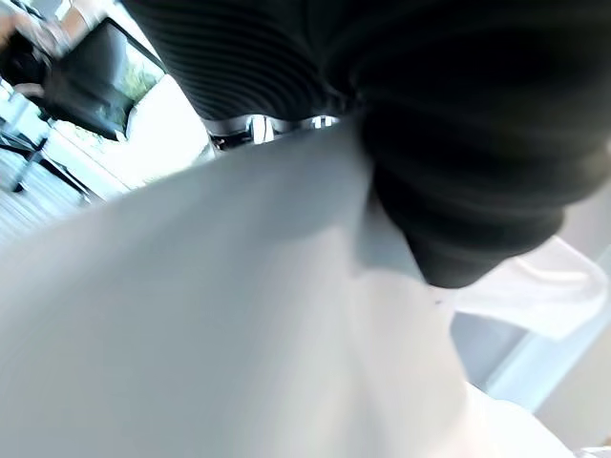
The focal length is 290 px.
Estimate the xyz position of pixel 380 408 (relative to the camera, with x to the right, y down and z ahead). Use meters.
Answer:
(0.018, 0.047, 0.080)

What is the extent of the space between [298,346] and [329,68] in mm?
62

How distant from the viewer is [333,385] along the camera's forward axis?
0.244 ft

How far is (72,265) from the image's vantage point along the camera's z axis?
7.7 cm

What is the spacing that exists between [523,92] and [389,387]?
76 mm

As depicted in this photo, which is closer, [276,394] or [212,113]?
[276,394]

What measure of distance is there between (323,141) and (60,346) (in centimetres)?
8.4

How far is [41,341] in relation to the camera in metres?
0.07

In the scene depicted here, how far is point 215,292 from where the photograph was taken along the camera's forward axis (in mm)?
73

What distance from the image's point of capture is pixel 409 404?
84 millimetres

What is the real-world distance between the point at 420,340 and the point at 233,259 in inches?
2.35

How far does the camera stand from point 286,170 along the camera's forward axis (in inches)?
3.13

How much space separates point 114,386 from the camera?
6.6 centimetres

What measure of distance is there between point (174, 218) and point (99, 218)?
0.072 feet

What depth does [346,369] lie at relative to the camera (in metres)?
0.08

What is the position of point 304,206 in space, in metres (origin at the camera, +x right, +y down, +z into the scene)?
(-0.003, -0.008, 0.076)

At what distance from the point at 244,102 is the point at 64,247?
0.211ft

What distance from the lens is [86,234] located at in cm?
8.0

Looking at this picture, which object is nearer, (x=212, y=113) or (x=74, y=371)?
(x=74, y=371)

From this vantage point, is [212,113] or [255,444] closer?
[255,444]

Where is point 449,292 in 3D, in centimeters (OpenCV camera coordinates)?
(4.9, 2.0, 10.4)
